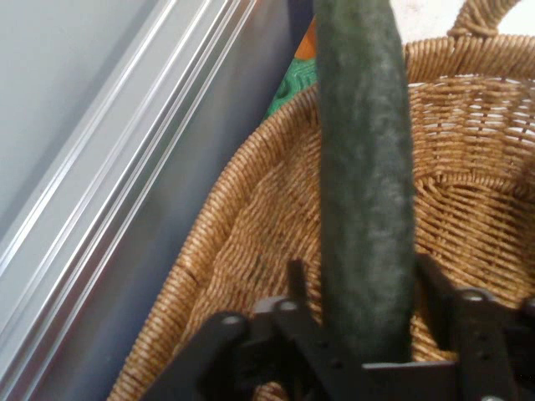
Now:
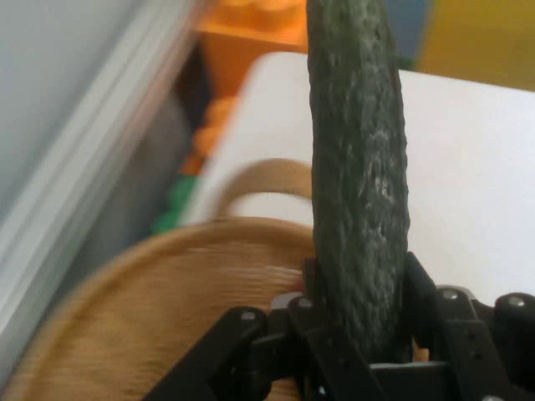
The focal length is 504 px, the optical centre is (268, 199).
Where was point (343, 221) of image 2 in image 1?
moved
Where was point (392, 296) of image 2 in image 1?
moved
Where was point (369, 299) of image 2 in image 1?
moved
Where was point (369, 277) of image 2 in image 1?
moved
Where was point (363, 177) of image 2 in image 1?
moved
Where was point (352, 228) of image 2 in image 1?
moved
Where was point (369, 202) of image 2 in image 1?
moved
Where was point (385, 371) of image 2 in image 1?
on the gripper
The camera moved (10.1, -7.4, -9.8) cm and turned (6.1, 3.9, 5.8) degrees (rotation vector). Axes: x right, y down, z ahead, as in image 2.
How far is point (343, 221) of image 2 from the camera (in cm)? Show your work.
Same point in image 1: it moved, so can't triangulate
Depth ≈ 14.8 cm
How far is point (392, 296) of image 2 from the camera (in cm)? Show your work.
Same point in image 1: it moved, so can't triangulate
Depth ≈ 14.9 cm
